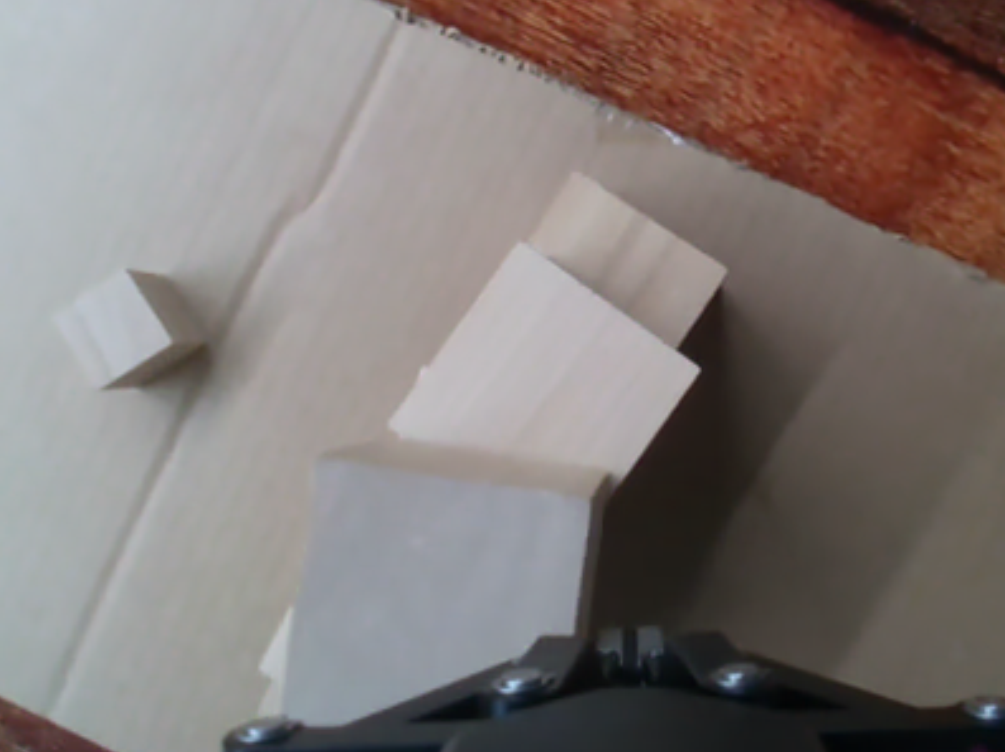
Q: If a card slides sideways across the lens and the plain pale wooden cube at (127, 327) is still visible after the block at (639, 267) is hidden, which side did the card come from, left or right?
A: right
Q: If a tracker's offset is estimated x minus true x (rightward positive), and it put the estimate on the plain pale wooden cube at (127, 327) when the truth was the block at (639, 267), is the offset positive or negative?
A: negative
